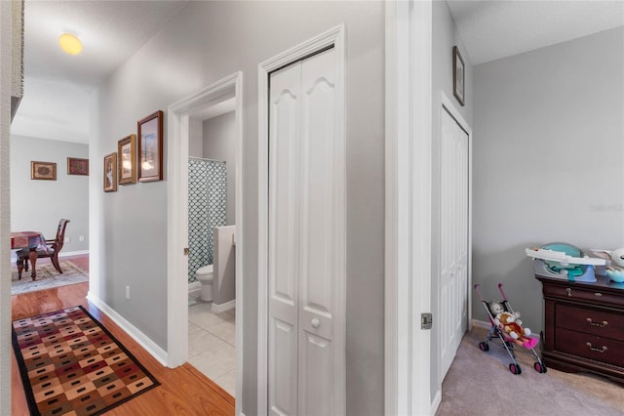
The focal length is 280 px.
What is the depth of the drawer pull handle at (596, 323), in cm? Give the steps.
Edges: (586, 320), (608, 324)
Actual span ≈ 16.1 cm
Apparent span = √((608 − 586)² + (324 − 320)²) = 22 px
Distance from the camera = focal length × actual span ÷ apparent span = 280 × 16.1 ÷ 22 = 204.9 cm
